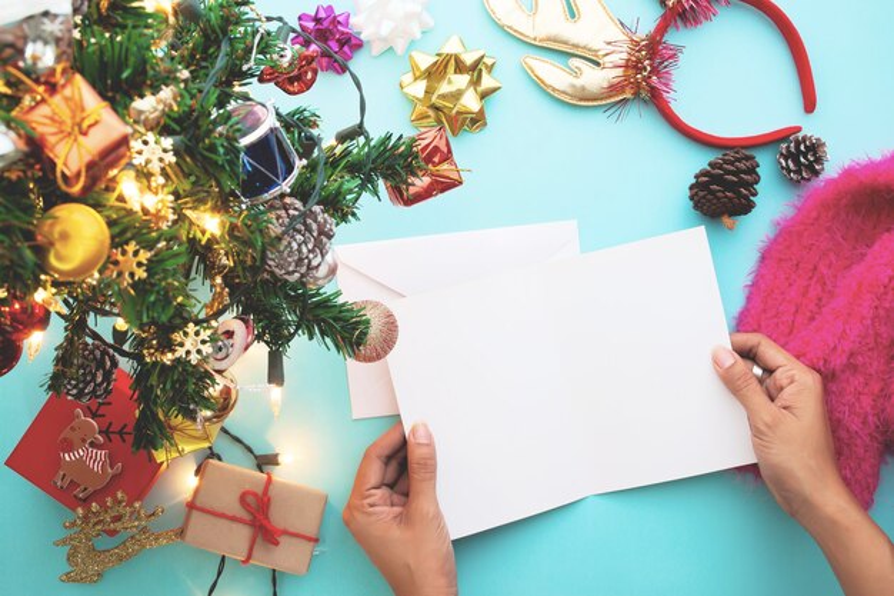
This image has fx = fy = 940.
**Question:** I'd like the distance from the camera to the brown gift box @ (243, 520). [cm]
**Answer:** ~76.7 centimetres

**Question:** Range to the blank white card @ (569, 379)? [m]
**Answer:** ~0.801 metres

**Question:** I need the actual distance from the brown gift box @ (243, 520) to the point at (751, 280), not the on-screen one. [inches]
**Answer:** ~19.0 inches

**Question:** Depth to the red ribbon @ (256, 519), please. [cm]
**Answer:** ~76.7 centimetres

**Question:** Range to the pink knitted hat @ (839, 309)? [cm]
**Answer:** ~79.2 centimetres

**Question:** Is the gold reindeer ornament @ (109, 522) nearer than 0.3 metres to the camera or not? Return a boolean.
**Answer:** false

